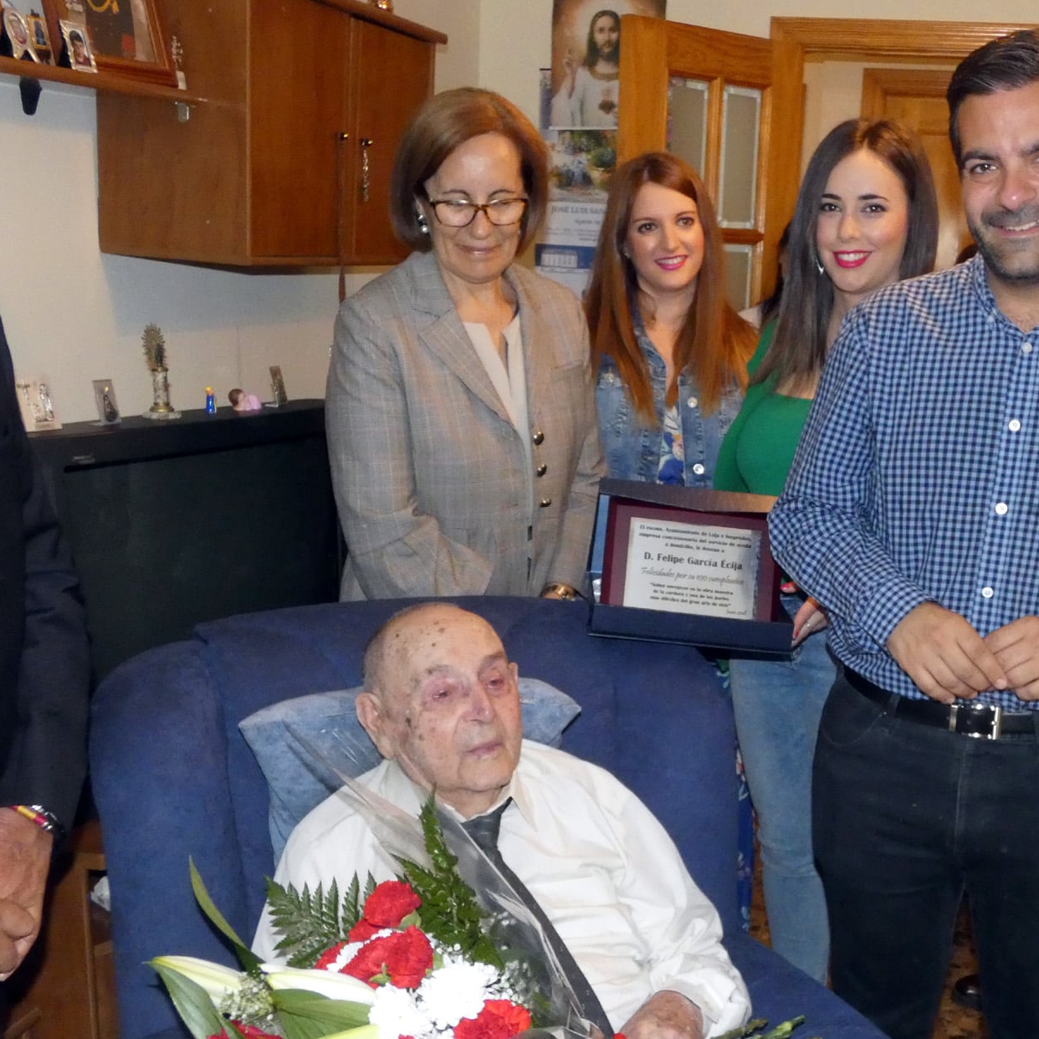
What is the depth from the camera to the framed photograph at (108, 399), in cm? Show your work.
Edges: (102, 378), (110, 424)
True size across the view ≈ 7.8 cm
Size in pixels = √((110 - 102)² + (424 - 378)²) = 47 px
Focal length ≈ 1430 px
Depth = focal length × true size / size in pixels = 1430 × 7.8 / 47 = 237.3 cm
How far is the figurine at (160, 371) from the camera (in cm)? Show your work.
Edges: (150, 323), (163, 418)
True size across the view ≈ 16.7 cm
Size in pixels = √((163 - 150)² + (418 - 323)²) = 96 px
Depth = focal length × true size / size in pixels = 1430 × 16.7 / 96 = 248.8 cm
